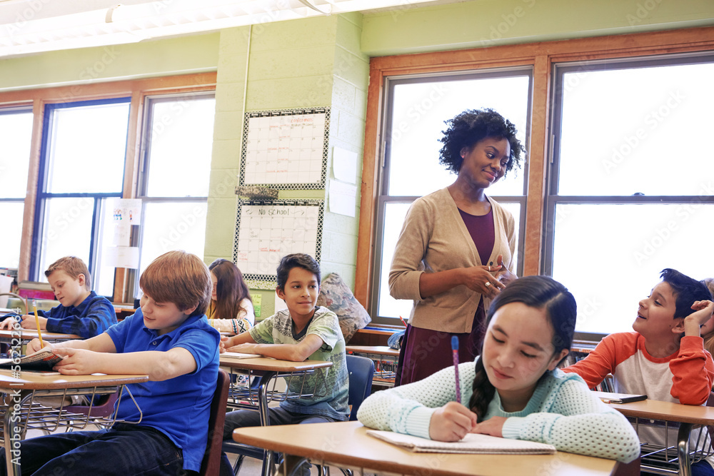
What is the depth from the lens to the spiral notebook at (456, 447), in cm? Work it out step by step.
Edge pixels: (383, 440), (554, 446)
True size across the line of sight ≈ 26.5 cm
Size in the image = √((554 − 383)² + (446 − 440)²) = 171 px
Focal length ≈ 670 px
Distance = focal length × true size / size in the image = 670 × 26.5 / 171 = 103.8 cm
